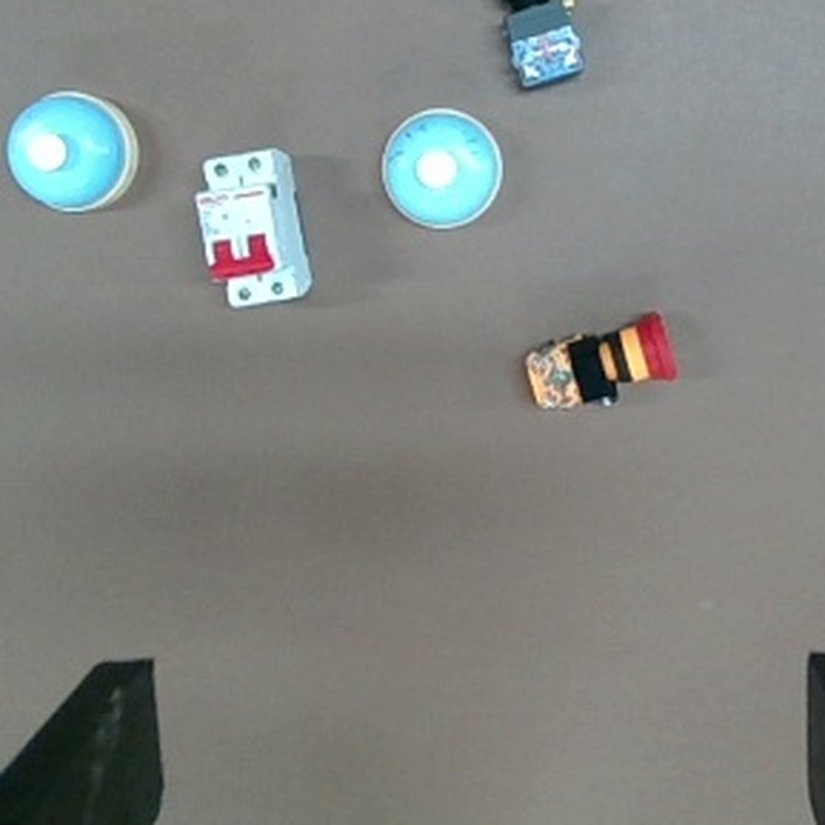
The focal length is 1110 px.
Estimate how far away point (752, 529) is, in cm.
62.7
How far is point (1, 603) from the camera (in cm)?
62.7
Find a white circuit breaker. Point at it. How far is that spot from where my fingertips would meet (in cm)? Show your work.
Where the fingertips would meet: pixel (482, 675), depth ≈ 16.4 cm
White circuit breaker: pixel (252, 241), depth ≈ 54.2 cm
Forward = object depth − fingertip depth = 54.2 − 16.4 = 37.8 cm
Right of the fingertips ≈ -13.7 cm
Down from the fingertips ≈ -7.5 cm
Distance = √(forward² + right² + down²) = √(37.8² + (-13.7)² + (-7.5)²) = 40.9 cm
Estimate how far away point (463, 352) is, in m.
0.616
